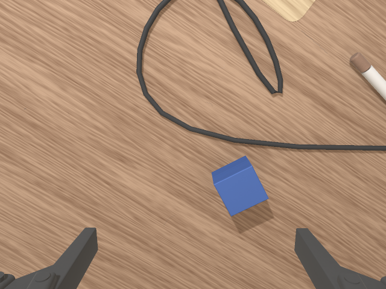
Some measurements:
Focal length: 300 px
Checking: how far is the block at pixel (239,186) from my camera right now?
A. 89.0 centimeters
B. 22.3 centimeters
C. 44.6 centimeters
B
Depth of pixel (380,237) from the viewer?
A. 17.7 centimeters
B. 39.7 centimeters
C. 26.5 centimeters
C
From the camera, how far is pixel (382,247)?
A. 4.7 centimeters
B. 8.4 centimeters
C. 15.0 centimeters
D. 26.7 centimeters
D
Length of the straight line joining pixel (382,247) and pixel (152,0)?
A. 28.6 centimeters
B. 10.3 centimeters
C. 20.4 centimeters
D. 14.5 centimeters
A
